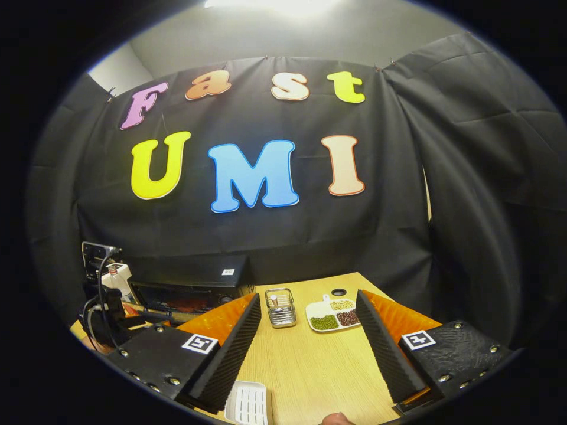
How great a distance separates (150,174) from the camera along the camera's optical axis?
0.661 meters

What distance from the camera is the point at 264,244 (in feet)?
2.284

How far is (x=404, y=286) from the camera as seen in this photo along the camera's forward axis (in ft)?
2.271

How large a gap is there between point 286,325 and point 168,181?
28.34 inches

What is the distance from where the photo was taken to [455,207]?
0.532m

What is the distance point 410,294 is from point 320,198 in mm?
689

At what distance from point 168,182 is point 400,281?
112.4 cm

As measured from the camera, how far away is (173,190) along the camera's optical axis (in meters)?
0.675

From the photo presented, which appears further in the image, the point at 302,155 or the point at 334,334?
the point at 302,155

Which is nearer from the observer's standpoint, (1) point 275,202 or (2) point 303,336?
(2) point 303,336

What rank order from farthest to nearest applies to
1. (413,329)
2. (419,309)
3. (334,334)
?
1. (419,309)
2. (334,334)
3. (413,329)

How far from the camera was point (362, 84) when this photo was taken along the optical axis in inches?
29.17

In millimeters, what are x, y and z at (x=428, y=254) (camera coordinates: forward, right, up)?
(685, 678, -223)

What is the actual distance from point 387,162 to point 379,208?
24.3 cm

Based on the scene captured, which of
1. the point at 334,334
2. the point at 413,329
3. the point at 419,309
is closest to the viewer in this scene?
the point at 413,329

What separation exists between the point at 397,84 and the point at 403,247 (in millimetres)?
1045

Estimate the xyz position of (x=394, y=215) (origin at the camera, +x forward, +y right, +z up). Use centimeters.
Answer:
(71.8, 47.7, -1.4)

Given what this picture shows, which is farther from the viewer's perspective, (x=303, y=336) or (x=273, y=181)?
(x=273, y=181)

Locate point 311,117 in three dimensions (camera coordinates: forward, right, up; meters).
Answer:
(0.711, 0.108, 0.463)

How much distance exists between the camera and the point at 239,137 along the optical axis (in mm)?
689

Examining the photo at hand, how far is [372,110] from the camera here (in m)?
0.738

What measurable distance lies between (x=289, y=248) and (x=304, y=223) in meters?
0.122

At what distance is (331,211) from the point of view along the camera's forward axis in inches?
28.06
